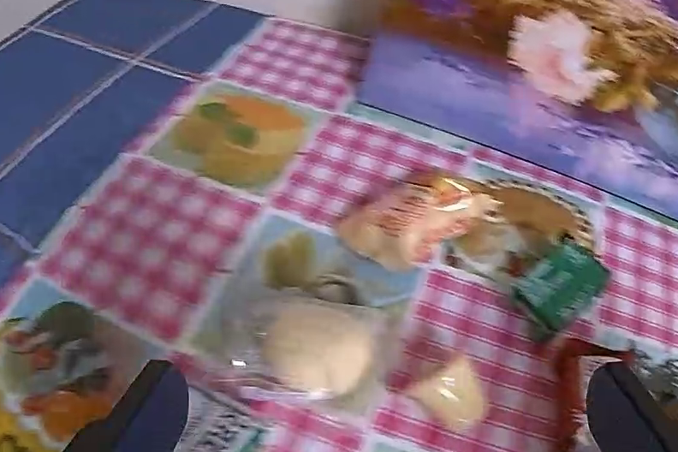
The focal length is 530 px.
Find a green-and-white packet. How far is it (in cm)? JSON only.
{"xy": [214, 446], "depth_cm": 21.5}
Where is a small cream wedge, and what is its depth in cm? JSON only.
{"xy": [456, 390], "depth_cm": 26.4}
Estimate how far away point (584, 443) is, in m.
0.255
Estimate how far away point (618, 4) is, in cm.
35.6
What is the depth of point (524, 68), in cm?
40.6
